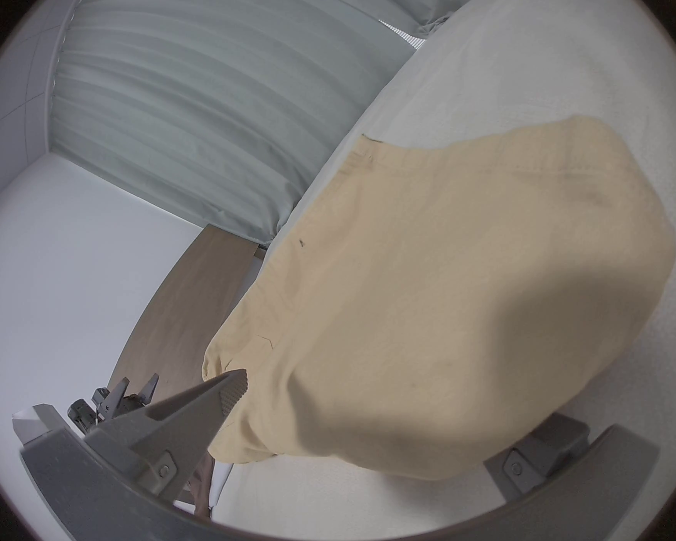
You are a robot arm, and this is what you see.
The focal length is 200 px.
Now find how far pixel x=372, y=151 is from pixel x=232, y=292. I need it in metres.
1.099m
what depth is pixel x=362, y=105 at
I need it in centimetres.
76.9cm
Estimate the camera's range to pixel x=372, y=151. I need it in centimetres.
18.1cm
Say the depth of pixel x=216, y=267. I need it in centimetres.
107.7cm
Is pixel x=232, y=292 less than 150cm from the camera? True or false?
True
